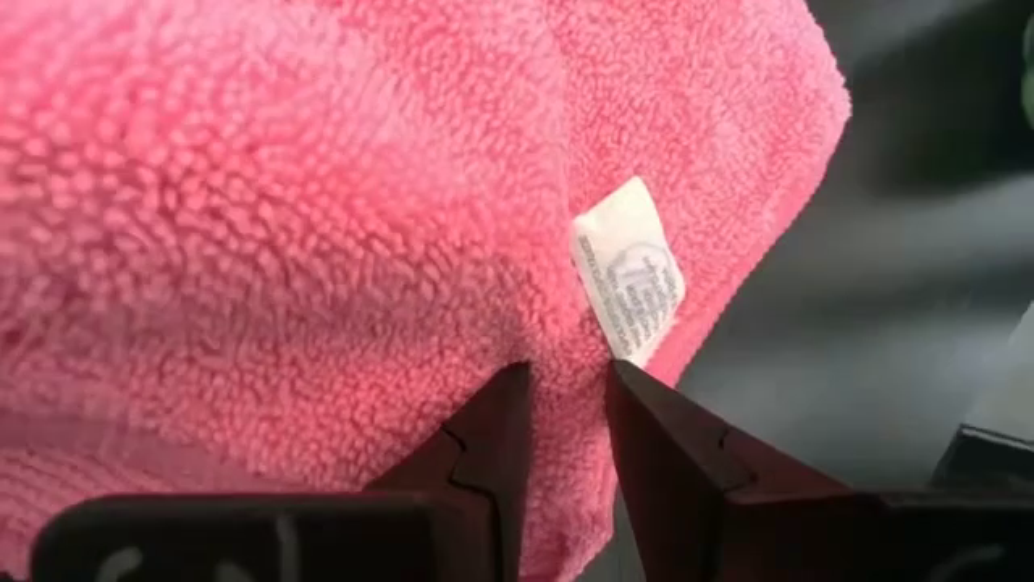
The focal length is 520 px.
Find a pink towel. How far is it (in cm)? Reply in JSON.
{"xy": [307, 243], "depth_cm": 7.7}
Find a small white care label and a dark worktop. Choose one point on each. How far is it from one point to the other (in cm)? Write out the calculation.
Small white care label: pixel (629, 269), depth: about 11.2 cm
Dark worktop: pixel (905, 291), depth: about 19.5 cm
Difference across the image: about 12.2 cm
Depth difference = 19.5 - 11.2 = 8.3 cm
Total distance = sqrt(difference across the image^2 + depth difference^2) = sqrt(12.2^2 + 8.3^2) = 14.8 cm
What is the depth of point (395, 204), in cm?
8.5
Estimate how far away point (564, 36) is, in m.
0.102
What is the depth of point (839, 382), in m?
0.179
